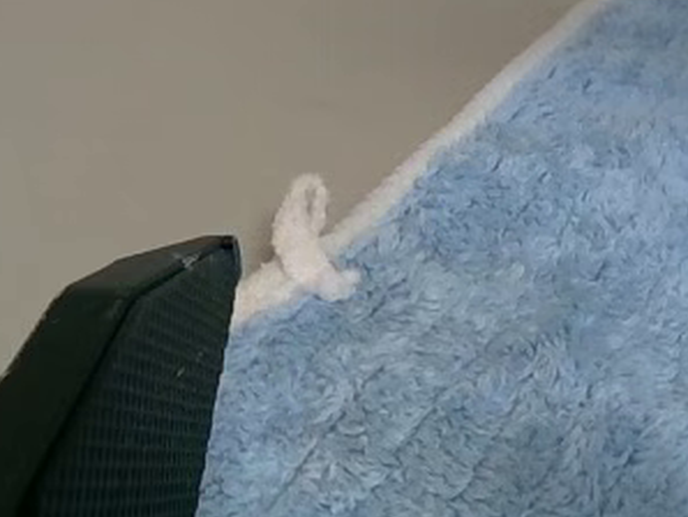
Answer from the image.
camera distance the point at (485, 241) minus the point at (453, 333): 2.6 cm
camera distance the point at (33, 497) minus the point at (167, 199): -15.7 cm
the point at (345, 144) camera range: 24.5 cm
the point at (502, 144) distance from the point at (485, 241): 4.2 cm
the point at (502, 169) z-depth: 21.8 cm
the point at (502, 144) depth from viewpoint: 23.1 cm
